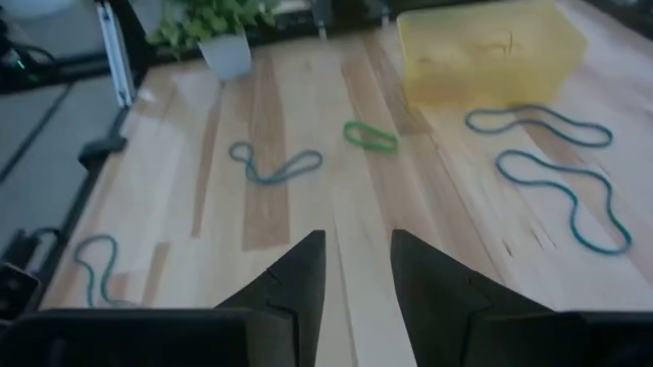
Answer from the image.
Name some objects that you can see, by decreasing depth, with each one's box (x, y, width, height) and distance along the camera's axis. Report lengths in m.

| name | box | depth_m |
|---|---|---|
| yellow plastic bin | [397, 0, 190, 108] | 0.453 |
| potted green plant | [148, 0, 126, 80] | 0.424 |
| teal rubber band | [229, 142, 94, 44] | 0.397 |
| green rubber band | [343, 120, 56, 33] | 0.373 |
| teal rubber band | [73, 234, 65, 74] | 0.336 |

